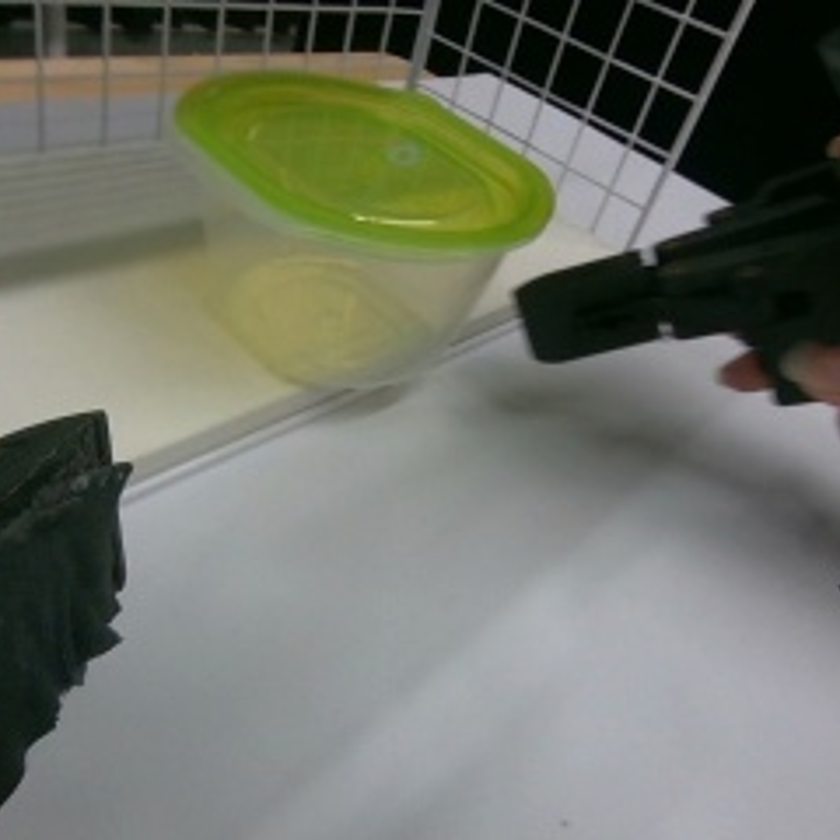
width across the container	3.7 inches
